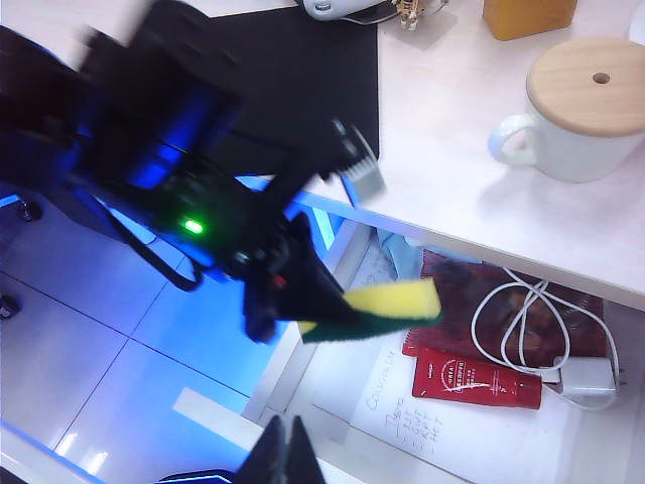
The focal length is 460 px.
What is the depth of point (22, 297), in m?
1.38
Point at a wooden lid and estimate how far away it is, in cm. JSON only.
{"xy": [586, 112], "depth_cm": 33.3}
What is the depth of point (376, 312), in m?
0.32
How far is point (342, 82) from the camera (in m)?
0.51
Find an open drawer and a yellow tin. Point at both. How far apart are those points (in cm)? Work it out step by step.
Open drawer: at (292, 377), depth ~ 48.8 cm
Yellow tin: at (525, 15), depth ~ 47.7 cm
Difference in the image plane ~ 44.9 cm
Depth difference = 48.8 - 47.7 = 1.1 cm
Total distance = sqrt(difference in the image plane**2 + depth difference**2) = sqrt(44.9**2 + 1.1**2) = 44.9 cm
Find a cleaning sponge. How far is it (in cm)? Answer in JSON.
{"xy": [388, 303], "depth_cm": 31.6}
